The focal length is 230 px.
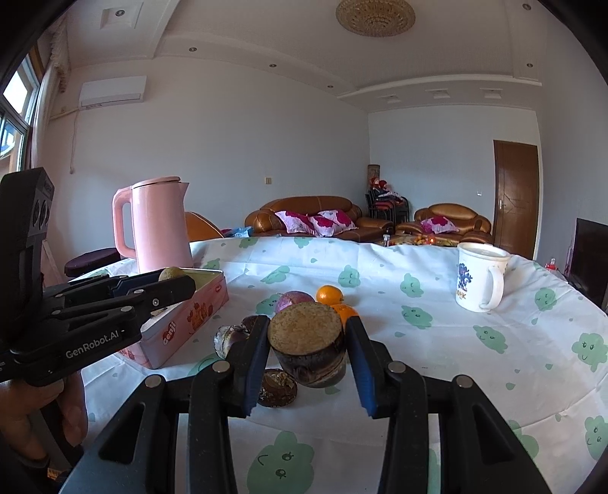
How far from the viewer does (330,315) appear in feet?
0.364

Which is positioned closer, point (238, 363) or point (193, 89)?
point (238, 363)

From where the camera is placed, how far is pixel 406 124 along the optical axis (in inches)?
145.09

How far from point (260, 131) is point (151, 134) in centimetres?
145.7

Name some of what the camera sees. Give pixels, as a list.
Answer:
- ceiling moulding (437, 79)
- bright window (15, 114)

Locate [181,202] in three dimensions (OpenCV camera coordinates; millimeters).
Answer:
(-280, -132, 456)

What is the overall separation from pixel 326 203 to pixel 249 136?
1.497m

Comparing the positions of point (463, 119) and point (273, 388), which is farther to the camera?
point (463, 119)

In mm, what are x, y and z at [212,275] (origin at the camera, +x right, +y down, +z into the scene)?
(-160, 23, 374)

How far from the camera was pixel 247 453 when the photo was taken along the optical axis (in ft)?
0.400

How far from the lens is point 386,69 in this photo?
243.8cm

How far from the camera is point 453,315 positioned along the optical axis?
0.967ft

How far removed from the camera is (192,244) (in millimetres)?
588

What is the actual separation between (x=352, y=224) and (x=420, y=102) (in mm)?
2830

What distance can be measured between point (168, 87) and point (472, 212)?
14.977 feet

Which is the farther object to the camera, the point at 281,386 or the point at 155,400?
the point at 281,386

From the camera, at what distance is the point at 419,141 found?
3.610 metres

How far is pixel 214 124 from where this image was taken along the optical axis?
2308mm
